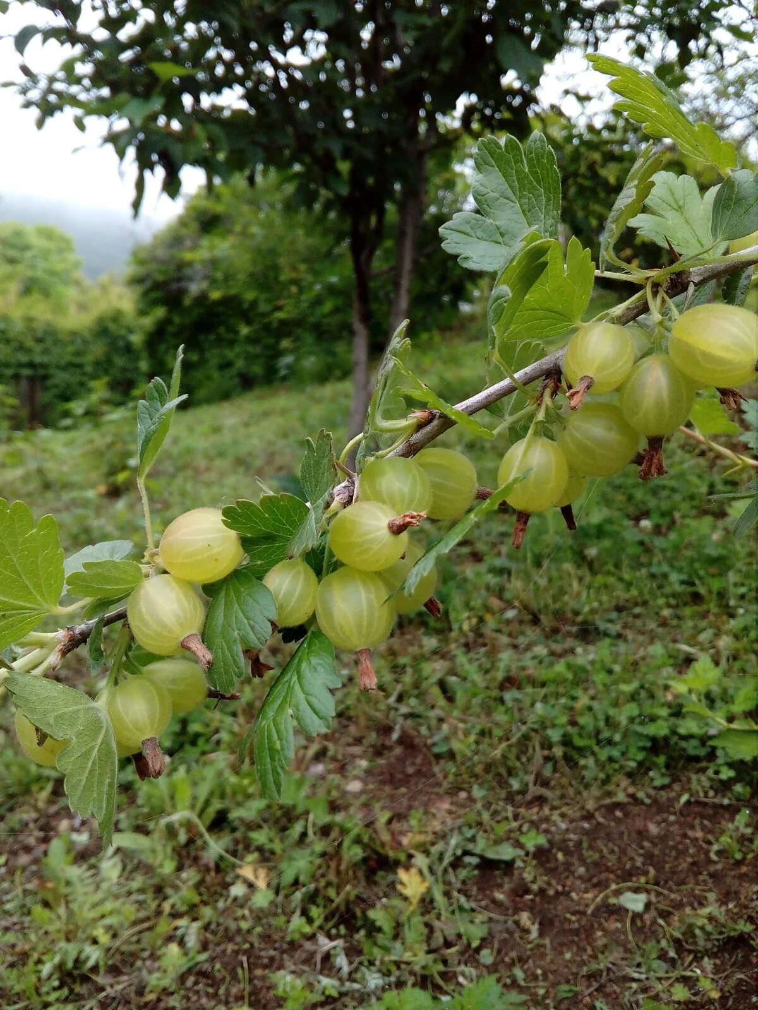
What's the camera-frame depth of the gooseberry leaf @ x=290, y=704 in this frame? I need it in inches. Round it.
Close to 8 inches.
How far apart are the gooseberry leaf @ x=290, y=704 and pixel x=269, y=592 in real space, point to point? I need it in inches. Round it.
About 1 inch apart.
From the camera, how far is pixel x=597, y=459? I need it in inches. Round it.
It's roughly 9 inches from the lens.
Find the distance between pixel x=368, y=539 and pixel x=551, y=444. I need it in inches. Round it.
My estimate is 2 inches.
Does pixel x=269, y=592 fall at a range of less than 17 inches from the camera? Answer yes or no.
Yes
